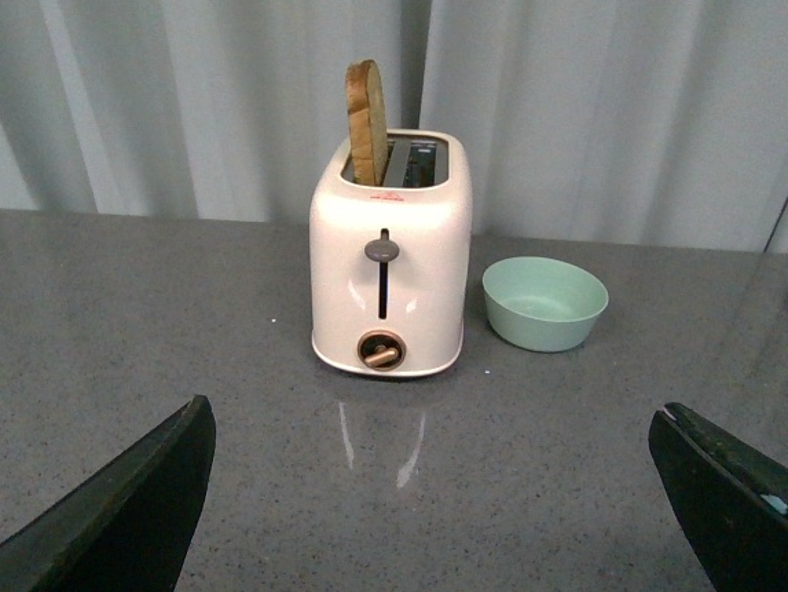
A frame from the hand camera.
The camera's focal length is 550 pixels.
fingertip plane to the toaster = 27.7 cm.
